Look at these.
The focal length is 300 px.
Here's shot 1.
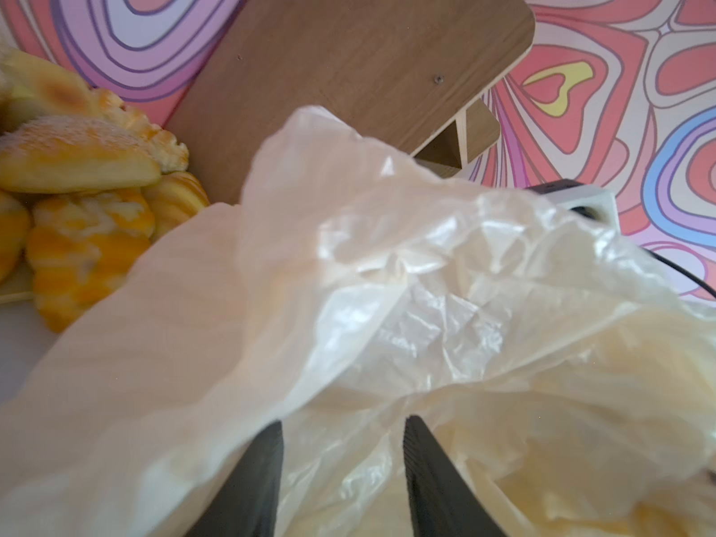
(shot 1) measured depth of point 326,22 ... 32.2 cm
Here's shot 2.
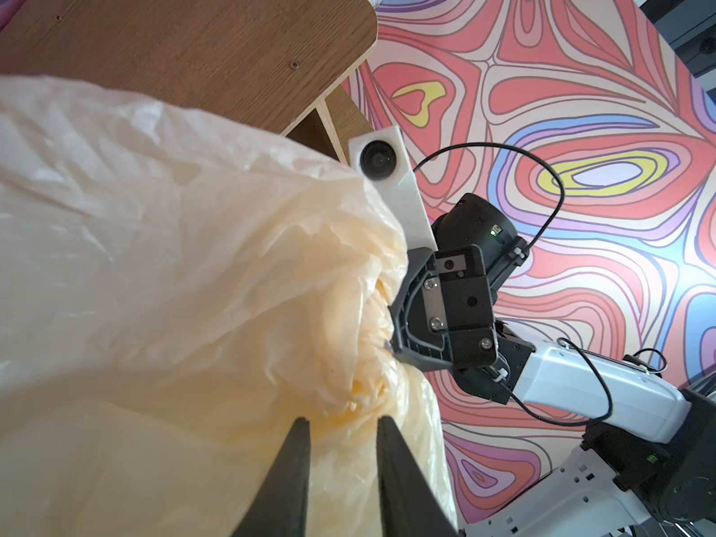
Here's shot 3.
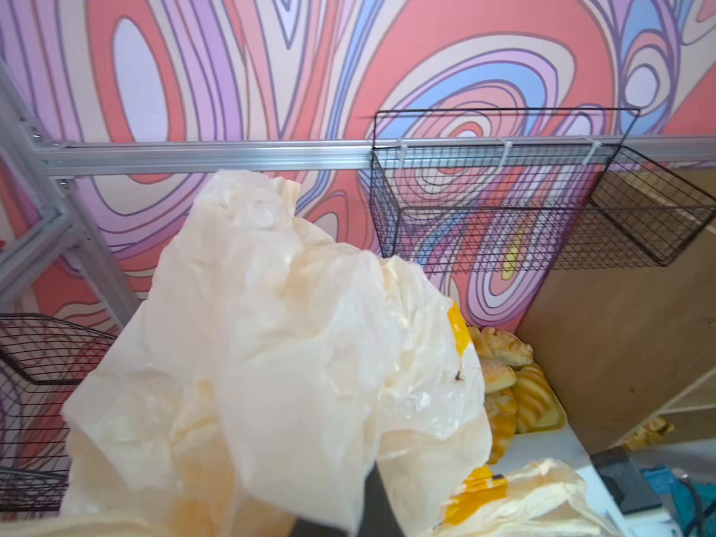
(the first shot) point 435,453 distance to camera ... 7.7 cm
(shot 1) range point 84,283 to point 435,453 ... 25.5 cm
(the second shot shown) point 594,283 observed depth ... 64.8 cm
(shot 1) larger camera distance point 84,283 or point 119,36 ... Point 119,36
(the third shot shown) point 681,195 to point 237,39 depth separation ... 6.6 cm
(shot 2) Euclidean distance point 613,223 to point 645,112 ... 20.6 cm
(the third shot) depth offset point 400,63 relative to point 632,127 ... -9.5 cm
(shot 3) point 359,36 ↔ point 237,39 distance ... 15.0 cm
